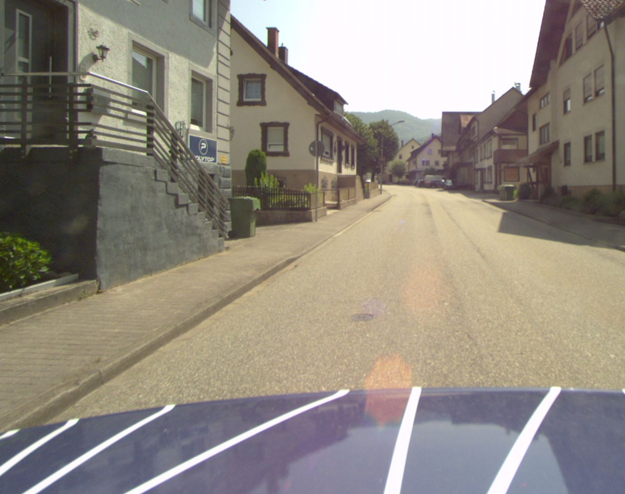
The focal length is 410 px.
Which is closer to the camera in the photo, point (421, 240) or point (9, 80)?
point (9, 80)

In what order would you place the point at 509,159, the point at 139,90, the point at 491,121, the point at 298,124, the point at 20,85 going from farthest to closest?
the point at 491,121 → the point at 509,159 → the point at 298,124 → the point at 139,90 → the point at 20,85

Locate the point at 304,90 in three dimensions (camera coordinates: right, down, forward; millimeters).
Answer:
(-302, -7581, 19801)

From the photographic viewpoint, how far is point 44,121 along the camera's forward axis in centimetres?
638

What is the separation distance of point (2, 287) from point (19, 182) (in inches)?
59.7

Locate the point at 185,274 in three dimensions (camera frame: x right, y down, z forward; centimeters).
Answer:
(-199, 40, 790)

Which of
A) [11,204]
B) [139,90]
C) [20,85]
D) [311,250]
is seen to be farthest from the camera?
[311,250]

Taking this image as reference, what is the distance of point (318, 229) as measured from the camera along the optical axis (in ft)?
46.1

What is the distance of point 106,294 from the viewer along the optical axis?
634 cm

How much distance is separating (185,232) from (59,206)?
81.5 inches

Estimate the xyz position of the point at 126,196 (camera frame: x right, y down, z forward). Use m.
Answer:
(-2.47, -0.76, 6.58)

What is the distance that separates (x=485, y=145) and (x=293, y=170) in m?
28.7

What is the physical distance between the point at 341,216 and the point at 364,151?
3253cm

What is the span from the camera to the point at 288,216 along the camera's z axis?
615 inches

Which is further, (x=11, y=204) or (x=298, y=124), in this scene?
(x=298, y=124)

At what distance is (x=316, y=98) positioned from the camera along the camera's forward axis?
22.5m

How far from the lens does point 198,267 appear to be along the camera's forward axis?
27.5 feet

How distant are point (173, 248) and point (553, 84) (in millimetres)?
21770

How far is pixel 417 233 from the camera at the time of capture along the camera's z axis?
1231cm

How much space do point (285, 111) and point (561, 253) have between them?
15251 millimetres

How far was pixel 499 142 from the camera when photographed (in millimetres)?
32438

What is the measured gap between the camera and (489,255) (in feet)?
26.9

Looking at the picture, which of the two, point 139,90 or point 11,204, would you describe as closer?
point 11,204
